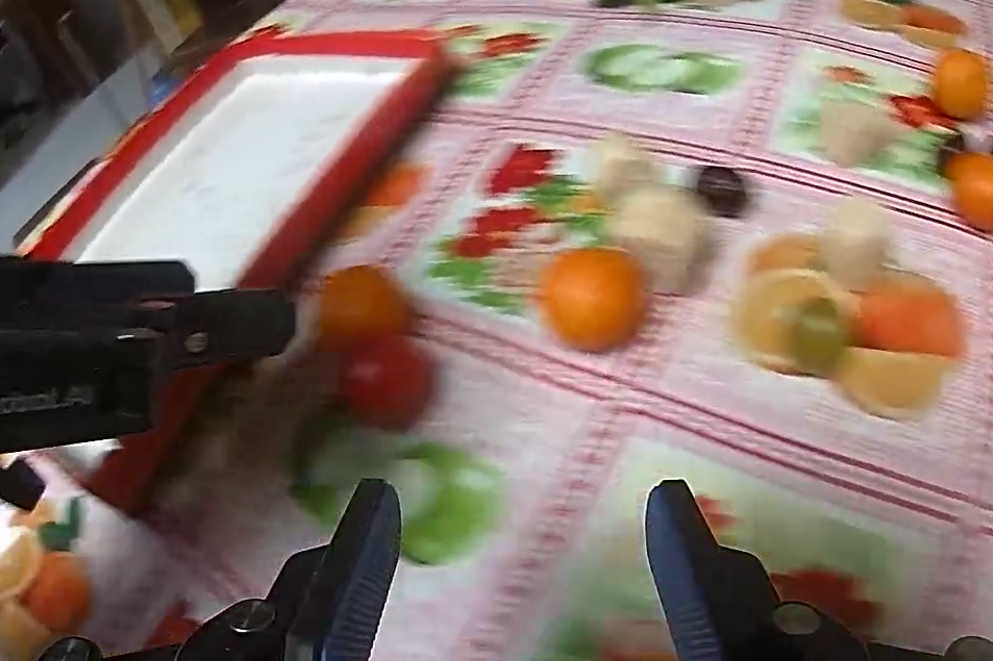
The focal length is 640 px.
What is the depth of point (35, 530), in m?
0.219
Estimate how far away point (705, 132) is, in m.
0.273
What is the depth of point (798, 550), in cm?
16.2
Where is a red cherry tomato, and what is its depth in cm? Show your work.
Pixel: (390, 375)
Edges: (387, 336), (387, 428)
Span in the image = 428 - 336 = 92 px
Actual span: about 3.0 cm
Depth = focal length * actual span / span in the image = 640 * 3.0 / 92 = 20.9 cm
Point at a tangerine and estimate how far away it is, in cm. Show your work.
Pixel: (592, 290)
Edges: (539, 300), (646, 300)
Span in the image = 646 - 539 = 107 px
Actual span: about 3.5 cm
Depth = focal length * actual span / span in the image = 640 * 3.5 / 107 = 20.9 cm
